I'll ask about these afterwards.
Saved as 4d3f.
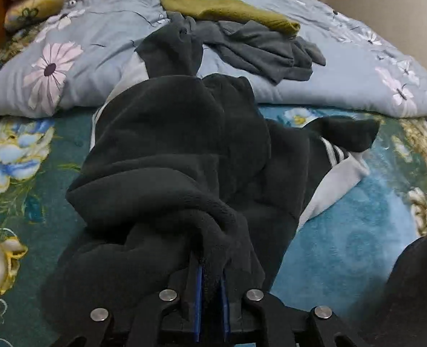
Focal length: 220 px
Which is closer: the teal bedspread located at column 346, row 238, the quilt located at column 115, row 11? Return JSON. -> {"estimate": "teal bedspread"}
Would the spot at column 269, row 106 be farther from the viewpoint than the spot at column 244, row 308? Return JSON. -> {"estimate": true}
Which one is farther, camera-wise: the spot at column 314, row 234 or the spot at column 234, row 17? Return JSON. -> {"estimate": "spot at column 234, row 17"}
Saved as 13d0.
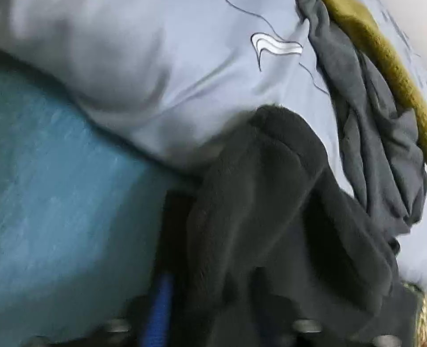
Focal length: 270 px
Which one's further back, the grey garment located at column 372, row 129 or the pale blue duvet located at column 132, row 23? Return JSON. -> {"estimate": "grey garment"}
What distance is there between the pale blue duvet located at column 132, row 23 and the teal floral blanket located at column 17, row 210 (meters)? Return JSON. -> {"estimate_m": 0.127}
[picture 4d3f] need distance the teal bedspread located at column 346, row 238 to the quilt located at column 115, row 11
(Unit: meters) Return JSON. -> {"estimate_m": 0.678}
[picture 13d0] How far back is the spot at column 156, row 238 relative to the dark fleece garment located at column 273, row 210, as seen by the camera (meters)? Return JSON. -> {"estimate_m": 0.027}
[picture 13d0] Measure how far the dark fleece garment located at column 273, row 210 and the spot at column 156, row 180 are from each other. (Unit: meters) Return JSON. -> {"estimate_m": 0.083}
